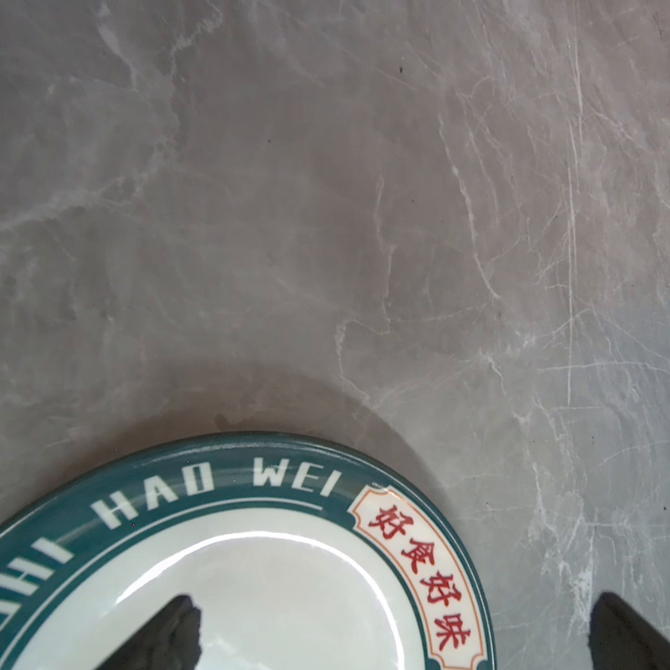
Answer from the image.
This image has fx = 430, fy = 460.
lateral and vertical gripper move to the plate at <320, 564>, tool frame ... 2.8 cm left; 4.9 cm down
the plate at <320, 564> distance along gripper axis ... 5.8 cm
